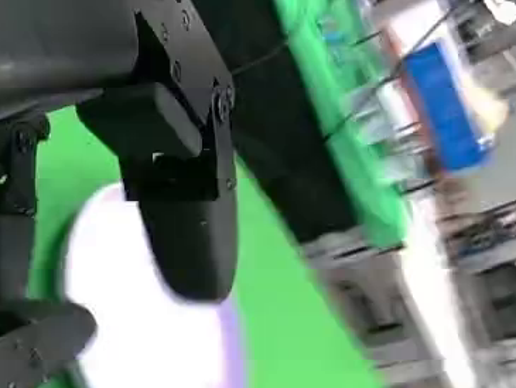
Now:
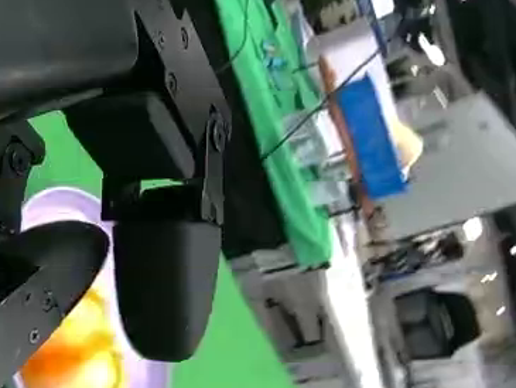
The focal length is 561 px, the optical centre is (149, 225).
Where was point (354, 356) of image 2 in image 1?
[435, 338]
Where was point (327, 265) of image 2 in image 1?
[401, 245]
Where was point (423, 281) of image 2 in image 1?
[507, 255]
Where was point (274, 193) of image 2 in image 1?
[342, 173]
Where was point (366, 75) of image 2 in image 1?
[433, 41]
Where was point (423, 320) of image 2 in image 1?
[508, 297]
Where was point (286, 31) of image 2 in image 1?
[342, 3]
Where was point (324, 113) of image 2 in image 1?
[391, 85]
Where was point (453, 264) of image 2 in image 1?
out of view
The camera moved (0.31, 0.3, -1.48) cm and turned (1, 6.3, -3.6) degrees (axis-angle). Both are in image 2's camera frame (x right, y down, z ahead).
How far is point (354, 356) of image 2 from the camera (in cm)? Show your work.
Same point in image 1: (435, 338)
Lens distortion: small
Corrected for the turn = (435, 338) rotated by (-1, -6.3, 3.6) degrees = (355, 358)
Shift in y = 358 - 356 = 2 px, too small to triangulate
Depth ~ 117.3 cm
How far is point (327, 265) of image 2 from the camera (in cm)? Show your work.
Same point in image 1: (401, 245)
Lens distortion: small
Corrected for the turn = (401, 245) rotated by (-1, -6.3, 3.6) degrees = (328, 267)
Shift in y = 267 - 265 = 2 px, too small to triangulate
Depth ~ 104.8 cm
